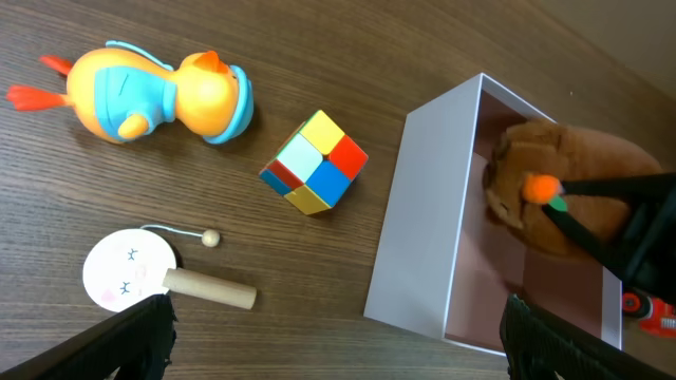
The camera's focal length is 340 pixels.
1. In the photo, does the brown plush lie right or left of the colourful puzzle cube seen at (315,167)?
Right.
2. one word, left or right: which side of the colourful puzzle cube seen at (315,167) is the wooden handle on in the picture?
Left.
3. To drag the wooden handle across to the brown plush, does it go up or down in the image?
Up.
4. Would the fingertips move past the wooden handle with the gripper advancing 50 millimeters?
No.
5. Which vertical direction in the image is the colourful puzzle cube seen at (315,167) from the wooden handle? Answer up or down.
Up.
